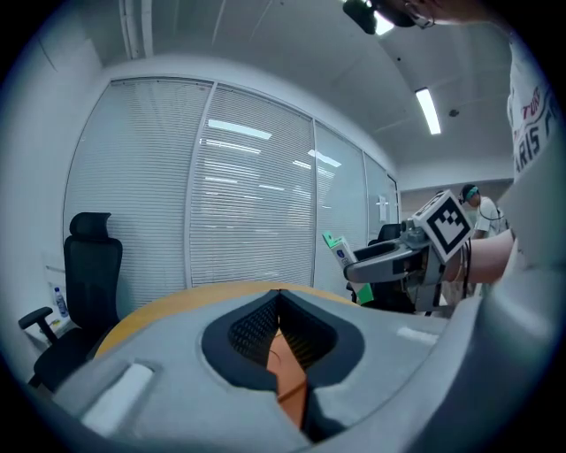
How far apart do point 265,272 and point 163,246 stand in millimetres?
767

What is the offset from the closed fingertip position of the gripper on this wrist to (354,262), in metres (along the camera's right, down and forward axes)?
(0.097, 0.001, 0.067)

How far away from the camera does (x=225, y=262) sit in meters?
0.889

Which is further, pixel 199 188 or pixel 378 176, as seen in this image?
pixel 378 176

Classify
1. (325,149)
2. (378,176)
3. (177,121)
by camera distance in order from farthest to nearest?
(378,176) → (325,149) → (177,121)

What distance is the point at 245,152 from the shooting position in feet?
3.148

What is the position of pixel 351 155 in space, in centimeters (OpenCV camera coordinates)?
(101.4, -102.5, 169.8)

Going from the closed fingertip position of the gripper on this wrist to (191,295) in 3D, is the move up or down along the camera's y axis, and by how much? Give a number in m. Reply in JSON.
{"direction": "down", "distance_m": 0.314}

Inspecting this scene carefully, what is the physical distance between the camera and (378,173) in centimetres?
219.1

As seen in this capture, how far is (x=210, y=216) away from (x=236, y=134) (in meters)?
0.680

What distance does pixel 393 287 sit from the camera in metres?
0.862

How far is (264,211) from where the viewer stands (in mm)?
1041

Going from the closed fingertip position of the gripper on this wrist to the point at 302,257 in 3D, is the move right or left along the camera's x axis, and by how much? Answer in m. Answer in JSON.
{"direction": "right", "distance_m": 0.176}

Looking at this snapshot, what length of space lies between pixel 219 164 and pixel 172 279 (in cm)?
87.2

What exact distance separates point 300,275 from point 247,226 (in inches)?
26.64

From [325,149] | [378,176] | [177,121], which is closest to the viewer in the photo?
[177,121]

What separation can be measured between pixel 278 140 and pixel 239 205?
2.346 feet

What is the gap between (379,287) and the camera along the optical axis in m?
0.936

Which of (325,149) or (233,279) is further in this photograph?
(325,149)

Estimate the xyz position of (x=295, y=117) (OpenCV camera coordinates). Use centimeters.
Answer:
(14.7, -117.5, 121.6)

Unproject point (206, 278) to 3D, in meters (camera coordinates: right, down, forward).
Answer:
(-0.525, 0.369, 0.816)

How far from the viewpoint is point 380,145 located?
2403 millimetres

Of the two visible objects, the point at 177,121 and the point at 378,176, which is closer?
the point at 177,121

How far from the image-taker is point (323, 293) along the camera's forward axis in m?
0.698

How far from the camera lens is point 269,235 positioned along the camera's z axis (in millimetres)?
1058

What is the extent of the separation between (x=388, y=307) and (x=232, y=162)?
1.746 meters

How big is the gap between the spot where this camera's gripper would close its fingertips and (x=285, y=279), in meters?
1.104
